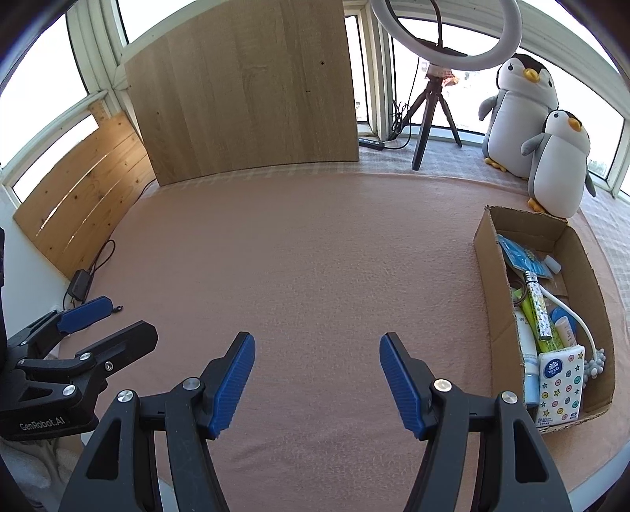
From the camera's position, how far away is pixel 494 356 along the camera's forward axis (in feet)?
0.626

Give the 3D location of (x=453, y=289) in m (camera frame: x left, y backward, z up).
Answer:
(-0.162, -0.254, -0.019)

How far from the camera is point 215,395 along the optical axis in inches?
2.60

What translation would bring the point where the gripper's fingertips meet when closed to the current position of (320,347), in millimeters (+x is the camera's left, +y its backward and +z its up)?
(-3, -116, -40)

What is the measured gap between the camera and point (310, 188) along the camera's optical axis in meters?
0.409

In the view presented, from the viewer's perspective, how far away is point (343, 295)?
0.276m

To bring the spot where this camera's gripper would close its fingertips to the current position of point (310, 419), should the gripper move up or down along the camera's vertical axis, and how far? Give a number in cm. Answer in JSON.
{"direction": "down", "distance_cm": 10.3}

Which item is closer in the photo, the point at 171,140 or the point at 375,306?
the point at 375,306

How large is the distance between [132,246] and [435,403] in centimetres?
57.6

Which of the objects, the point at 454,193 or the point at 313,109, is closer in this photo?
the point at 454,193

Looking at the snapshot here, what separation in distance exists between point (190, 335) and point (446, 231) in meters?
0.373

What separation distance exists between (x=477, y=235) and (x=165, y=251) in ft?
1.651

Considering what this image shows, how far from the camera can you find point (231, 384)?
77 millimetres

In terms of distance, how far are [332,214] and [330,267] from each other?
10.1 centimetres

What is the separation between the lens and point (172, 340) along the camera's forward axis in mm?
275

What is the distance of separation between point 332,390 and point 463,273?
20.9cm

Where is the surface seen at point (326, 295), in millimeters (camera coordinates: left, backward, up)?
(-12, -280, -26)

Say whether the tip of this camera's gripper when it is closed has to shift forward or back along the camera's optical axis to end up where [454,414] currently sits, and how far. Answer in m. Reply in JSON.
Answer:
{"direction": "back", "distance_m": 0.072}

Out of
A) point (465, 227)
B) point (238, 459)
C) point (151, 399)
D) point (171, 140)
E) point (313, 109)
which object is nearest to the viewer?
point (151, 399)

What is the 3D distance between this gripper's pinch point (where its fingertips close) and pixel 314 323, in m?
0.134

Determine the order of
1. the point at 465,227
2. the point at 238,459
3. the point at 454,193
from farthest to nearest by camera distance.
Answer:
1. the point at 454,193
2. the point at 465,227
3. the point at 238,459

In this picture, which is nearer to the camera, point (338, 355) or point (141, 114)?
point (338, 355)

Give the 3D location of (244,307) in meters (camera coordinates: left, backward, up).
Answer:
(0.088, -0.289, -0.041)

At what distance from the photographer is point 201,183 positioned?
51.2 cm

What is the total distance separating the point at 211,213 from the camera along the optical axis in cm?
42.1

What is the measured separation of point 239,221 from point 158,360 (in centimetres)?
25.6

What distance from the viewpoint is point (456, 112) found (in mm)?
423
